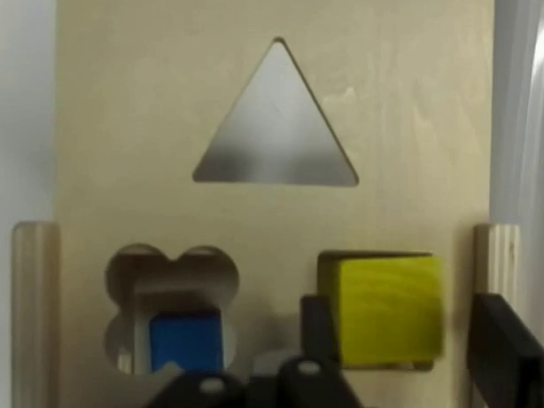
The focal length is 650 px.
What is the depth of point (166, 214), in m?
0.187
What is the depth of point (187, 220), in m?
0.188
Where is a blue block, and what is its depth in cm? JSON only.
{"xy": [183, 332], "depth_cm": 27.6}
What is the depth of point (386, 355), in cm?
18.7
